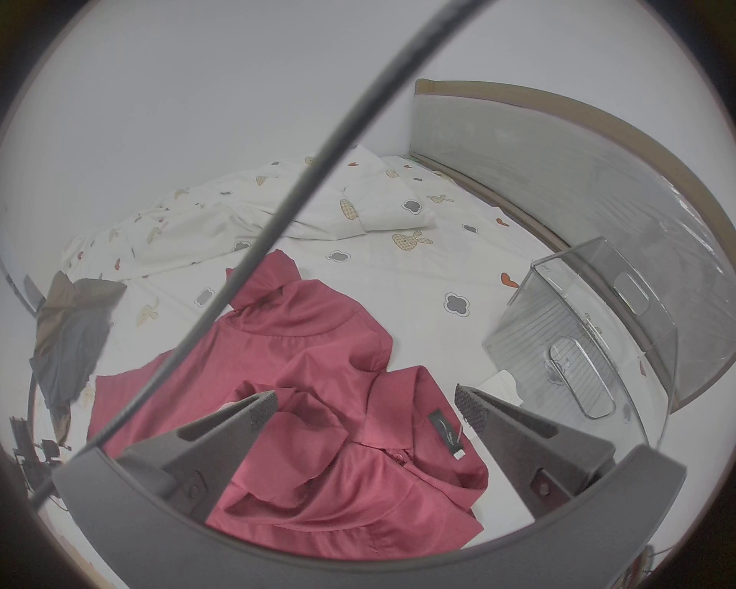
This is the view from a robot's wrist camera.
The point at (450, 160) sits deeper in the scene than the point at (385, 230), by 30.2 cm.
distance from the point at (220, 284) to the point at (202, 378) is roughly 19.9 cm
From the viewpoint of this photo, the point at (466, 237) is 44.0 cm away.
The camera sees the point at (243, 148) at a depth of 63.1 cm.
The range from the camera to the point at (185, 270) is 38.0 cm.
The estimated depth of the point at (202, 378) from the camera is 21.9 cm.
